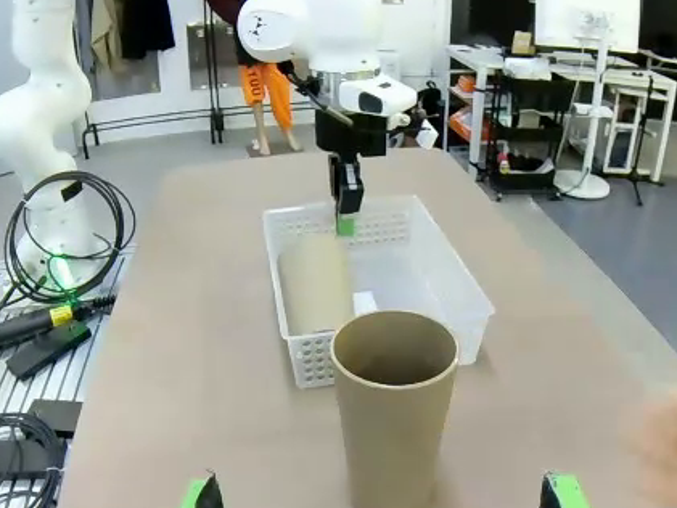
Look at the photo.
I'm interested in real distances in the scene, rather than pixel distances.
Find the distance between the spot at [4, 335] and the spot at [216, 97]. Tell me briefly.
Somewhere around 345.6 cm.
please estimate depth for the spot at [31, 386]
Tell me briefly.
Its depth is about 80.3 cm.
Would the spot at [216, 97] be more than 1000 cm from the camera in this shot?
No
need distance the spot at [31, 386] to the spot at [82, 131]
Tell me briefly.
approx 369.9 cm
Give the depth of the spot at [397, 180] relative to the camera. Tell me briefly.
The spot at [397, 180] sits about 106.7 cm away.
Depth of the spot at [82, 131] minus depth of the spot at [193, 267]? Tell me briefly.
I'd say 321.6 cm.
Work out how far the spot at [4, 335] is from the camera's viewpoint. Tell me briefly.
It's roughly 88.1 cm from the lens.
